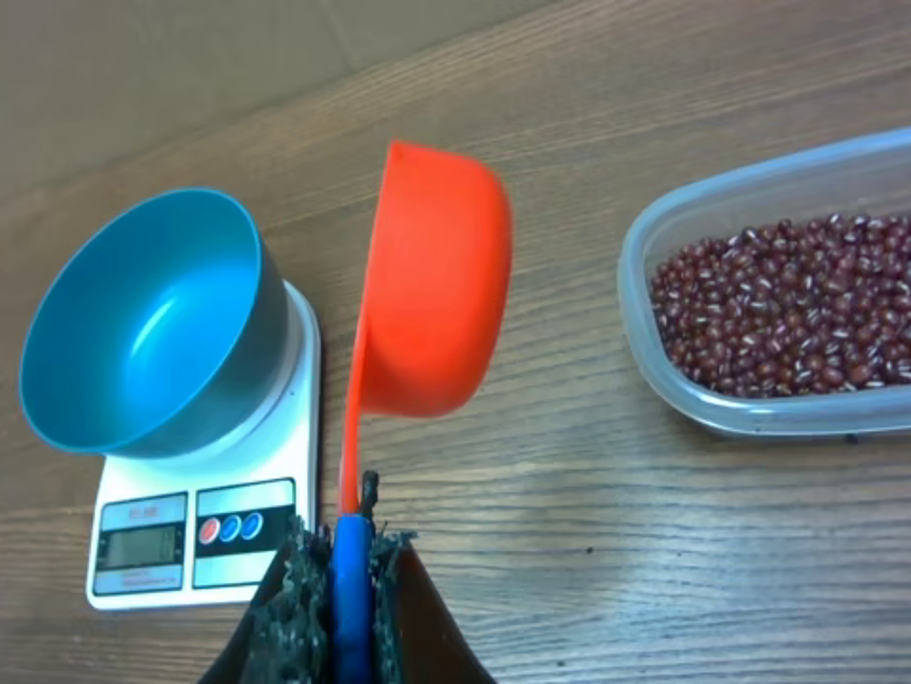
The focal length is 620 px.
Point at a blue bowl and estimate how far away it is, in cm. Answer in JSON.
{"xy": [158, 329], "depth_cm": 42.3}
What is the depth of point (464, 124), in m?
0.461
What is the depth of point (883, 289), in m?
0.252
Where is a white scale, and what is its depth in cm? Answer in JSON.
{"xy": [196, 510], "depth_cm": 36.4}
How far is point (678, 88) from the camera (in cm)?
39.9
